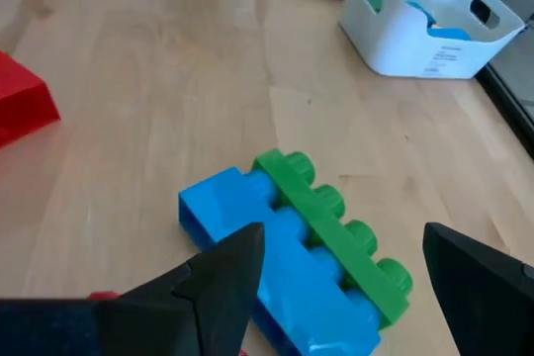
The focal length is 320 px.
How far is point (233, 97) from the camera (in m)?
0.274
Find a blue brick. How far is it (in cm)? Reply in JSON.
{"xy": [283, 263], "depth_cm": 16.9}
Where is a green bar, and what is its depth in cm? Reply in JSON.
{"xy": [332, 229], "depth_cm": 19.1}
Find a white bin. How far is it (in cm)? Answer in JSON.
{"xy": [432, 40], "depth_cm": 34.1}
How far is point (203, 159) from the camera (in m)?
0.229
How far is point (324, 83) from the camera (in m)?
0.327
